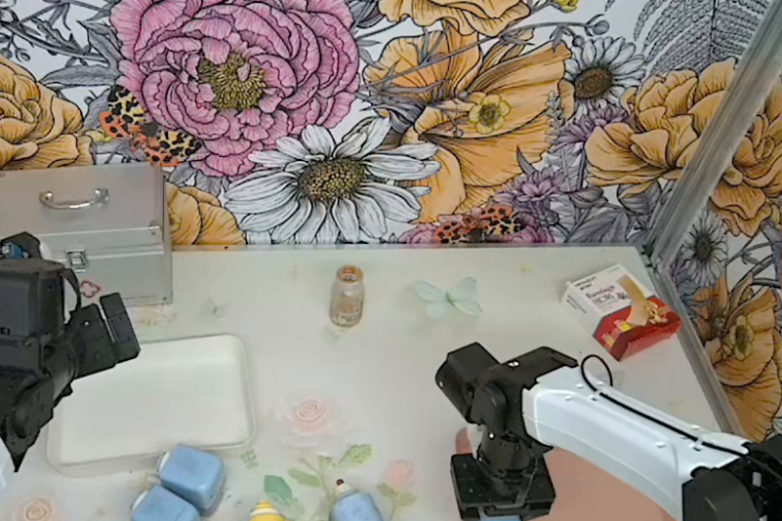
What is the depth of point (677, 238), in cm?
123.6
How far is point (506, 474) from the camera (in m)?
0.765
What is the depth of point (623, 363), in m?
1.092
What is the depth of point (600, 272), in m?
1.150
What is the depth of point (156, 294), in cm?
115.2
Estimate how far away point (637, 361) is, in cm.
109.2
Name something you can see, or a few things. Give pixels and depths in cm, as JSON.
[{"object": "blue sharpener", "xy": [195, 478], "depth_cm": 89.1}, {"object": "small glass bottle brown cap", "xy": [347, 299], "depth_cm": 113.0}, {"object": "red white cardboard box", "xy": [620, 314], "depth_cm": 109.7}]
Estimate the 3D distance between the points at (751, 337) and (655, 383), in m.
0.144
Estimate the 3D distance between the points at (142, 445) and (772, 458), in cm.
72.2
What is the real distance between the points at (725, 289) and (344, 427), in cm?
61.5
